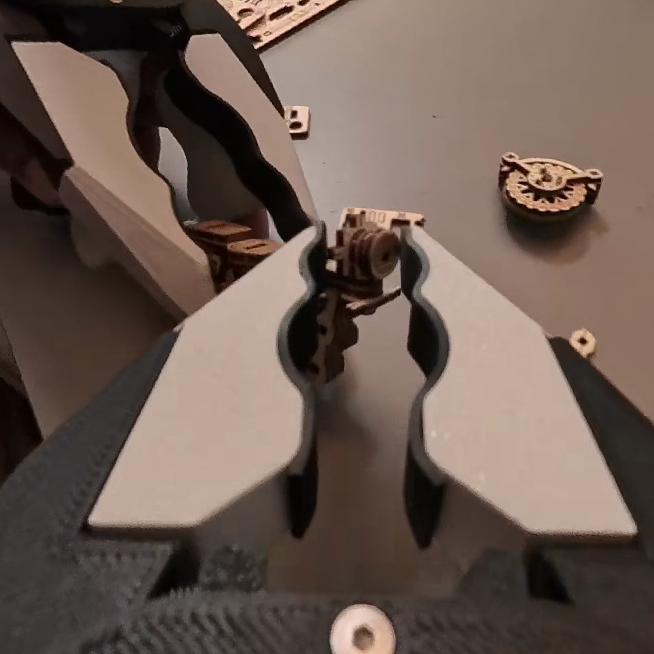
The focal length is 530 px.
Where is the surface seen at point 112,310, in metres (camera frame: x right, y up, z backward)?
(-0.090, 0.009, -0.231)

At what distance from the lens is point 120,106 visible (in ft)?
0.517

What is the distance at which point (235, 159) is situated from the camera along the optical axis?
190mm

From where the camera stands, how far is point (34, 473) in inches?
2.96

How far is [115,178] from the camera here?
149 millimetres

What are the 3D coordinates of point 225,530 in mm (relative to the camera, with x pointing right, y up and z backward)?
(-12, -24, -69)

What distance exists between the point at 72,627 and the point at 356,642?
0.029 metres

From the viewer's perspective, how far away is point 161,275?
15.3 cm

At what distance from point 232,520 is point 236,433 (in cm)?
1.3

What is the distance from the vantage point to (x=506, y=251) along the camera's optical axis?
0.732 feet

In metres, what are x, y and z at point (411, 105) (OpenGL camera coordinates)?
(0.048, 0.124, -0.277)

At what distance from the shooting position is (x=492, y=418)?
78mm

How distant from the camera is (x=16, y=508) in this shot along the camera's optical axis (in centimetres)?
7.1

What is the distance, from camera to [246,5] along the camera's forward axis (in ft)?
1.090
